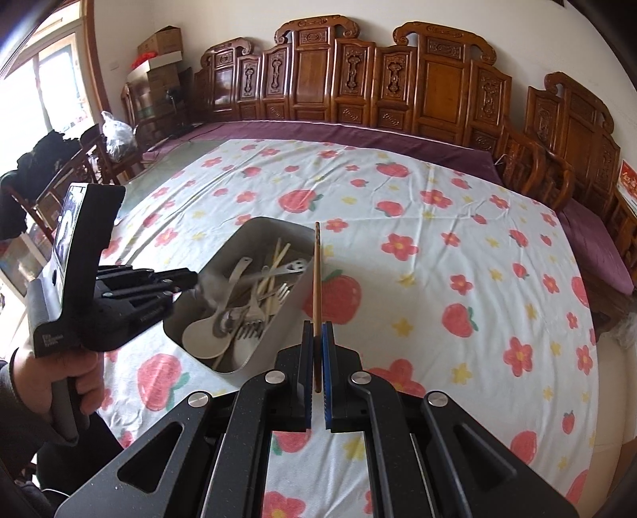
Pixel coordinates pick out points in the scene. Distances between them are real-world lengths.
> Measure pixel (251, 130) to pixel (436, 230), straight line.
1204 millimeters
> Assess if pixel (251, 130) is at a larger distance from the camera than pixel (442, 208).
Yep
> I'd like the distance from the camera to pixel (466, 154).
856 millimeters
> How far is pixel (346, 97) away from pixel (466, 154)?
674 millimeters
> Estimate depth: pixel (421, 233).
378 millimeters
